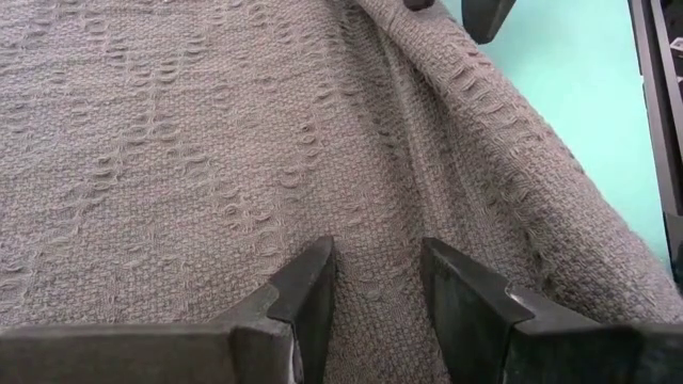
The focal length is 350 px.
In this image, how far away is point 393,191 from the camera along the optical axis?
12.1 centimetres

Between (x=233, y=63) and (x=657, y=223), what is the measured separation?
0.171m

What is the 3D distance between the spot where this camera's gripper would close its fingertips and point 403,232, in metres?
0.013

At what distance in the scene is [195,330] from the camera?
35 millimetres

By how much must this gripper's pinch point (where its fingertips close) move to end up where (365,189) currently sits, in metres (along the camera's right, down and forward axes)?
(-0.003, -0.021, 0.011)

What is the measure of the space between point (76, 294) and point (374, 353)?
8.9cm

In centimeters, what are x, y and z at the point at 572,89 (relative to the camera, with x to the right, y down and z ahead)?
(9.7, -4.5, 14.6)

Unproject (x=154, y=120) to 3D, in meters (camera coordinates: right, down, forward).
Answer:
(-0.071, -0.028, 0.129)

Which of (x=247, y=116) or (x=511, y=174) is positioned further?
(x=247, y=116)

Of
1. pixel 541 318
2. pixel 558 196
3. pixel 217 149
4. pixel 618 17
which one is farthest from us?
pixel 618 17

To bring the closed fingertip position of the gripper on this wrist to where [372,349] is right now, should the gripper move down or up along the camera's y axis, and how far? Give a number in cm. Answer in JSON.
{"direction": "down", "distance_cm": 2.6}

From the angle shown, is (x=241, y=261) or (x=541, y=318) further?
(x=241, y=261)

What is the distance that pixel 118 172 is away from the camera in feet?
0.389

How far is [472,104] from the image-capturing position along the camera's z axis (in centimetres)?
10.2

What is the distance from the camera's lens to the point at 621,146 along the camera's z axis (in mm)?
132

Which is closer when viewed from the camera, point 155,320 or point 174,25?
point 155,320

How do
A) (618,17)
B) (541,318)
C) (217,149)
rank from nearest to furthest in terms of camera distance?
1. (541,318)
2. (217,149)
3. (618,17)

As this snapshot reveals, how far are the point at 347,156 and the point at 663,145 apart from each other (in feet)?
0.403

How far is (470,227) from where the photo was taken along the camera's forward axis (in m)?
0.105

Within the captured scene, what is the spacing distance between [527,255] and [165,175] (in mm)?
118

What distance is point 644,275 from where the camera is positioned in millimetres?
78

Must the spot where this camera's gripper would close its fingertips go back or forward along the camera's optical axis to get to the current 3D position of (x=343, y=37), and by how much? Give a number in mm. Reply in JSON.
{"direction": "forward", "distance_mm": 45}

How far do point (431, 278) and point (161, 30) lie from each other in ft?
0.506

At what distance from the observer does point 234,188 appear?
119mm

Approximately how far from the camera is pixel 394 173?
124 mm

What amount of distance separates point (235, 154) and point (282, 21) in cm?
7.5

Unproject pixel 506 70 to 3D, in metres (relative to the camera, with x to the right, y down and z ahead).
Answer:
(0.071, -0.054, 0.150)
